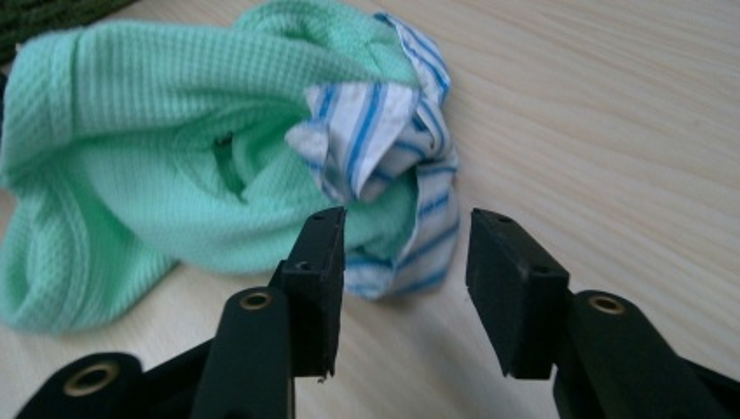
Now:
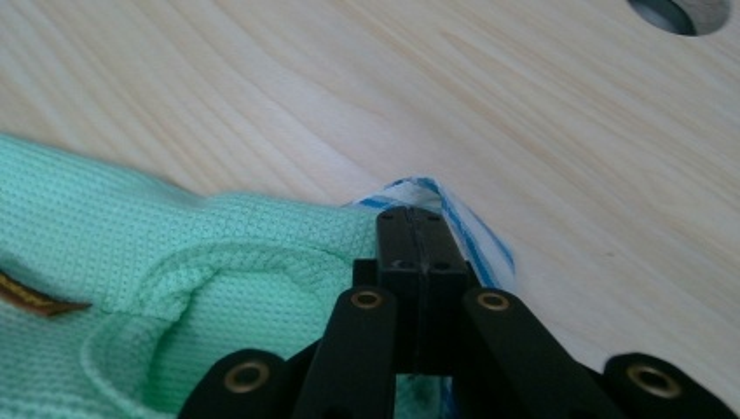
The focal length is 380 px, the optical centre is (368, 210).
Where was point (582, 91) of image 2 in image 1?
[660, 31]
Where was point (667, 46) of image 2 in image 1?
out of view
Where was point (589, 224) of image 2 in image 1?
[681, 106]
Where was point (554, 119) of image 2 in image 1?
[640, 48]
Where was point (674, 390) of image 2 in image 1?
on the gripper
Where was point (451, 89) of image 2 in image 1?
[557, 38]
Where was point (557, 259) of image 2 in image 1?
[658, 127]
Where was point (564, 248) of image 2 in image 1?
[663, 120]
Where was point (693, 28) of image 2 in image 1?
out of view
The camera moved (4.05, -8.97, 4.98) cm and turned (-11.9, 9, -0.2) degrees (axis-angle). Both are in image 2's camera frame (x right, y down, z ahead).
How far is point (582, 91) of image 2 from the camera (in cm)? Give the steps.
Match in image 1: (660, 31)
Lens distortion: small
Corrected for the turn = (660, 31) rotated by (11.9, -9, 0.2) degrees = (604, -50)
Shift in y = -50 - 91 = -141 px
Pixels from centre = -50 - 210 = -260 px
Depth = (focal length * move down - pixels from centre * move ahead) / shift = (380 * (-8.97) - (-260) * 4.98) / (-141) = (-3408.6 - (-1294.8)) / (-141) = -2113.8 / (-141) = 15.0 cm
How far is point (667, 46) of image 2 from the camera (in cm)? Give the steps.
Match in image 1: out of view, so can't triangulate
Depth: about 15.8 cm
